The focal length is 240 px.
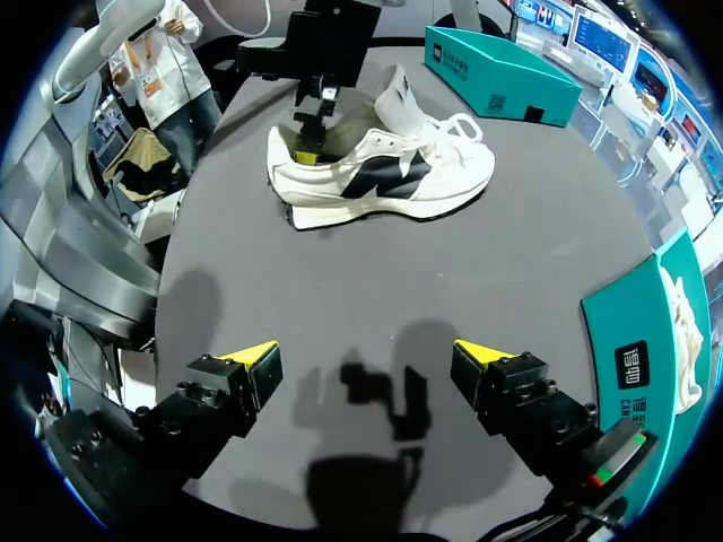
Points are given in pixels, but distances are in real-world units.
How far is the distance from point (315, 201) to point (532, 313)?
28.4 centimetres

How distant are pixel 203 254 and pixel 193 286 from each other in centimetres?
5.0

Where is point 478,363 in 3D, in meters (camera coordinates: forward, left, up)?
(0.086, -0.047, -0.043)

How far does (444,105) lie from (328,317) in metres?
0.48

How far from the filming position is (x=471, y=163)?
25.8 cm

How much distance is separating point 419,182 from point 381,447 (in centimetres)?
28.6

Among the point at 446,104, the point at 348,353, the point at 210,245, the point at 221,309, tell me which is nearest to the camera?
the point at 348,353

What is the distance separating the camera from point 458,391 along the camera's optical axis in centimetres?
20.3

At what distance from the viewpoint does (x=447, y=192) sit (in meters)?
0.27

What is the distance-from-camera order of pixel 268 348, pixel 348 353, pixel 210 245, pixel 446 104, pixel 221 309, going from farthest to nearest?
pixel 446 104 → pixel 210 245 → pixel 221 309 → pixel 348 353 → pixel 268 348

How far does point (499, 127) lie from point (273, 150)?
1.429ft

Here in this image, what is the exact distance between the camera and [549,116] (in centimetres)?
37.1

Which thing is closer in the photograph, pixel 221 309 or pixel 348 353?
pixel 348 353

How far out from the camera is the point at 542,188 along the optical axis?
0.31 m

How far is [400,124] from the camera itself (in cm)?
20.1

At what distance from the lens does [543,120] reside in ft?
1.25

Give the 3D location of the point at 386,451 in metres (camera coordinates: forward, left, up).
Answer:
(0.182, -0.020, -0.190)

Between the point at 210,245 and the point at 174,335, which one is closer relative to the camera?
the point at 174,335

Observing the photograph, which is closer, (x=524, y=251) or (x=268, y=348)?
(x=268, y=348)

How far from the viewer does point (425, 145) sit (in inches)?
8.84

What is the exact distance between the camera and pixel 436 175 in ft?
0.84

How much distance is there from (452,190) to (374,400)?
0.25 m

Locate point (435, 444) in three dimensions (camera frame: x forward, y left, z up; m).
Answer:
(0.180, -0.069, -0.185)
